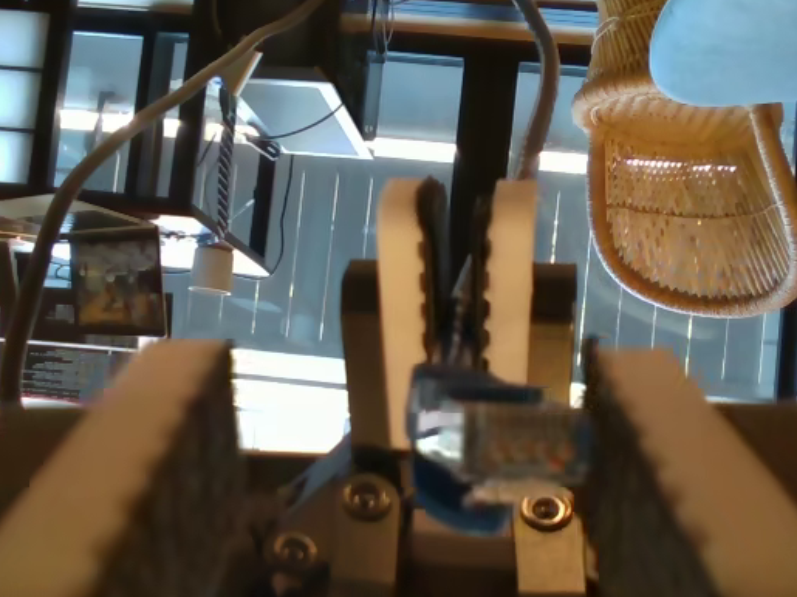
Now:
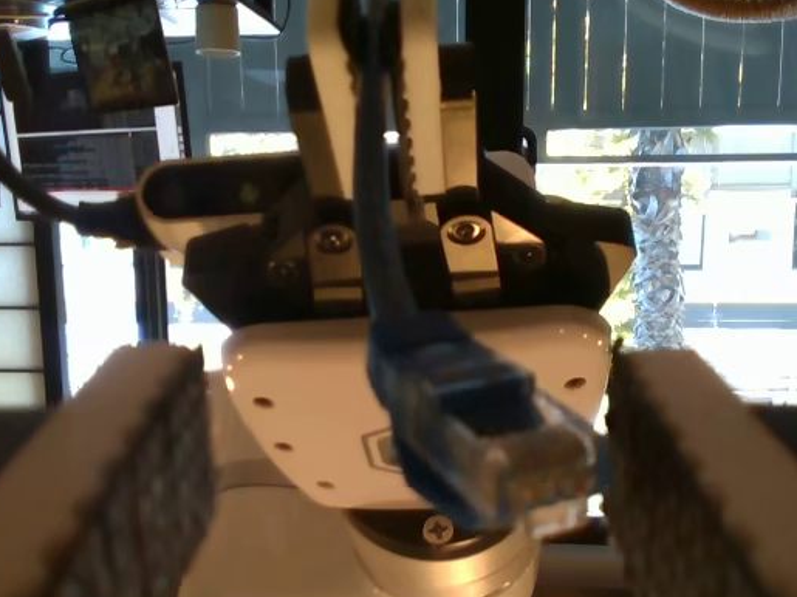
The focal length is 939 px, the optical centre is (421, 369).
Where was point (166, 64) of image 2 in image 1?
[159, 299]
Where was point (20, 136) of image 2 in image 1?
[0, 340]
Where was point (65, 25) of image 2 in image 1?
[66, 247]
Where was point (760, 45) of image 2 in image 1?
[708, 332]
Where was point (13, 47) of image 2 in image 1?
[10, 257]
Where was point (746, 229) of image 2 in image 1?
hidden
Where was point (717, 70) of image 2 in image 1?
[668, 348]
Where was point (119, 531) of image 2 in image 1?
on the gripper
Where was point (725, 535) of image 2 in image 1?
on the gripper
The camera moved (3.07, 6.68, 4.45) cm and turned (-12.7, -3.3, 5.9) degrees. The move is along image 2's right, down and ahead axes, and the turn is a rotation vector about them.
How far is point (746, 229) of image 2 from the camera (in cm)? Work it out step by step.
In image 1: hidden, so can't triangulate
Depth by eye ≈ 250.4 cm
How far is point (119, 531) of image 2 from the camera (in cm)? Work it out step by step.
In image 1: it moves with the camera, so can't triangulate
Depth by eye ≈ 8.5 cm
